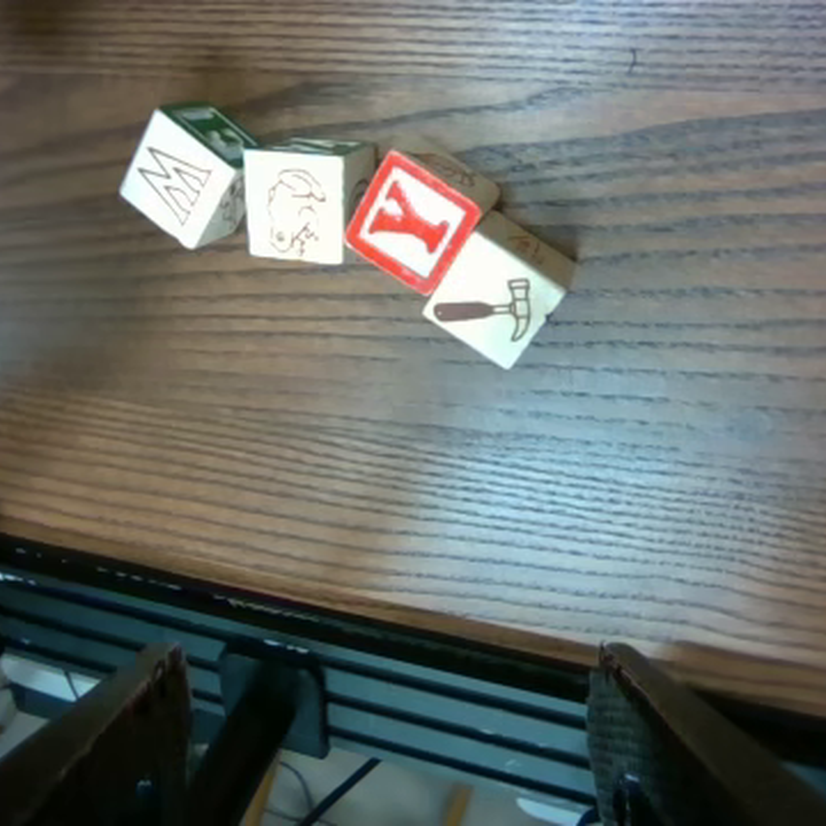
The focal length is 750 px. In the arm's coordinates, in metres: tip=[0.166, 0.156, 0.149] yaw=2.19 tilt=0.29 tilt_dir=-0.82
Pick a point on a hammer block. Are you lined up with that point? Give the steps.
Hammer block: pixel (508, 283)
Where the gripper would land: (521, 333)
Gap right in the image: about -0.004 m
Gap up in the image: about 0.013 m
Image right, in the arm's axes = (cos(yaw), sin(yaw)) = (cos(2.19), sin(2.19)) = (-0.580, 0.814)
Image up, in the arm's axes = (-sin(yaw), cos(yaw)) = (-0.814, -0.580)
Move = gap right * image right + gap up * image up = -0.004 * (-0.580, 0.814) + 0.013 * (-0.814, -0.580) = (-0.008, -0.011) m
Target = tip + move = (0.166, 0.156) + (-0.008, -0.011) = (0.158, 0.145) m
Length of the move = sqrt((-0.008)^2 + (-0.011)^2) = 0.014 m
Lined up (within 0.02 m)? 0.014 < 0.02, so yes
